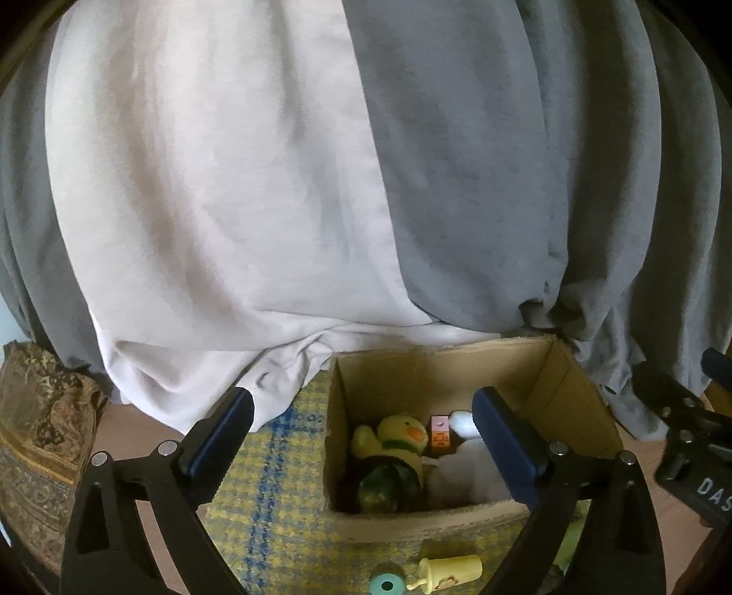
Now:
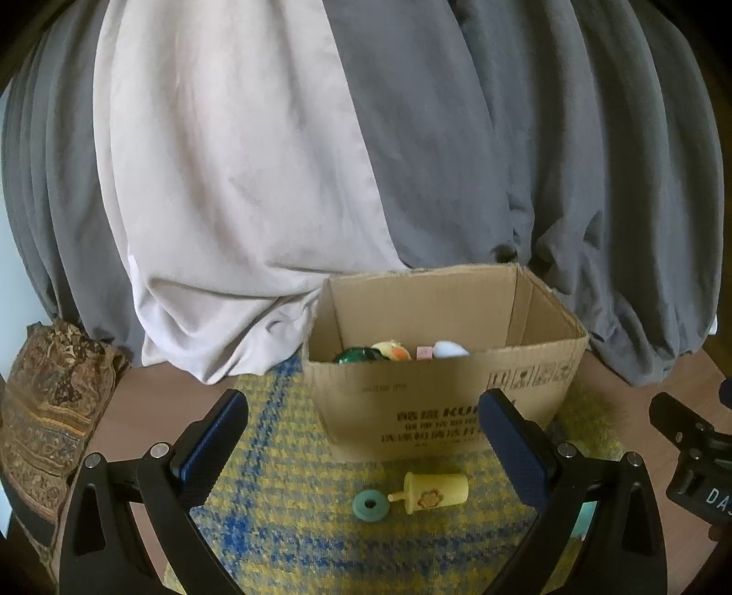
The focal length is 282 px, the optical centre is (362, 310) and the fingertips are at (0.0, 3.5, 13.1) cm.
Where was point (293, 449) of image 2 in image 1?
[299, 526]
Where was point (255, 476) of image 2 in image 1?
[264, 554]
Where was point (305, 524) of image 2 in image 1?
out of view
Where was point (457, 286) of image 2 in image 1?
[484, 361]
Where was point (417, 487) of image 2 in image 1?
[434, 574]
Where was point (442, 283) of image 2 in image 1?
[470, 359]
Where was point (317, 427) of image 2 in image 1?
[323, 503]
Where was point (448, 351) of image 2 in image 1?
[467, 427]
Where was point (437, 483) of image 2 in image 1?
[453, 568]
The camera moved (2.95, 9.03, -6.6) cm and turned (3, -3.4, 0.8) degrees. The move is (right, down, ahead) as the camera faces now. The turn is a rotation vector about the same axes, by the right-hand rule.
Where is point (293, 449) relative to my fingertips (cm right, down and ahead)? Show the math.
In image 1: (299, 526)
Lens distortion: too large to triangulate
Estimated depth ≈ 29.7 cm
Right of the camera ≈ -8.1 cm
Down from the camera ≈ 16.4 cm
From the fingertips = (right, down, depth) − fingertips = (-8.1, 16.4, 29.7) − (0.0, 3.5, 13.1) = (-8.1, 12.9, 16.6) cm
Would closing now pinch that exact spot? no
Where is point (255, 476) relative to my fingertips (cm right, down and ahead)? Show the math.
In image 1: (264, 554)
Lens distortion: too large to triangulate
Estimated depth ≈ 26.4 cm
Right of the camera ≈ -12.1 cm
Down from the camera ≈ 18.9 cm
From the fingertips = (right, down, depth) − fingertips = (-12.1, 18.9, 26.4) − (0.0, 3.5, 13.1) = (-12.1, 15.4, 13.3) cm
Would closing now pinch that exact spot? no
